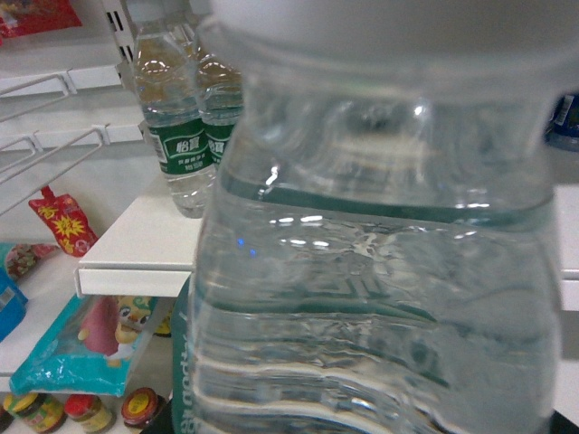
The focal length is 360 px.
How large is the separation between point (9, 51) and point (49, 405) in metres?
0.699

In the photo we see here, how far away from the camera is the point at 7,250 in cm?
76.5

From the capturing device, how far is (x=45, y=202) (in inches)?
29.02

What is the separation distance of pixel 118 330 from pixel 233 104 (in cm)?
42.8

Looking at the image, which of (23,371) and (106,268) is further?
(23,371)

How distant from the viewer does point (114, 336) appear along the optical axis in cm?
56.2

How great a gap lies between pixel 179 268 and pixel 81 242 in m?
0.556

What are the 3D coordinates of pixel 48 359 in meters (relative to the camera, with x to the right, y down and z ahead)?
(-0.377, 0.204, 0.548)

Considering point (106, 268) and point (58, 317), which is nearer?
point (106, 268)

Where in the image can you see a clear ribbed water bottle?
(380, 271)

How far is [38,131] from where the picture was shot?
2.214 feet

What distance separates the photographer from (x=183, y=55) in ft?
1.105

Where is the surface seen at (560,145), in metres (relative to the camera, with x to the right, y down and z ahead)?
(0.339, -0.104, 0.460)

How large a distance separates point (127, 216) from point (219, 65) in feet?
0.785

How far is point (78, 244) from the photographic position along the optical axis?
2.607 ft

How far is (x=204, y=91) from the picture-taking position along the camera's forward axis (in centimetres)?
33.6

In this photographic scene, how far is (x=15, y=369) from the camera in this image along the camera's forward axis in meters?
0.580
